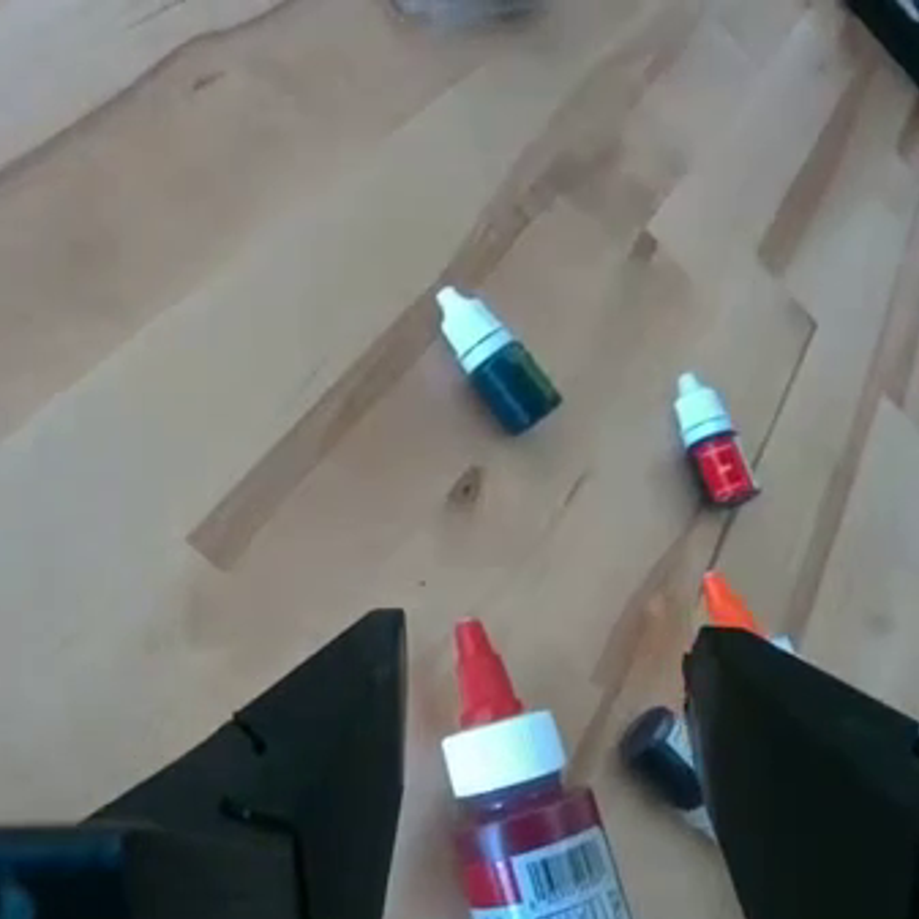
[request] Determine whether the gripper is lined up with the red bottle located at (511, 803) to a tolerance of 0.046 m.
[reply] no
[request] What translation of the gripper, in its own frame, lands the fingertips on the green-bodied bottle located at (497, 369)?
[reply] 0.005 m left, then 0.005 m up, then 0.157 m forward
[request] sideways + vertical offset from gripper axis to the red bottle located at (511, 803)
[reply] 0.003 m left, then 0.069 m down
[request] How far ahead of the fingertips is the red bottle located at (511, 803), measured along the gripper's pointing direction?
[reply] 0.058 m
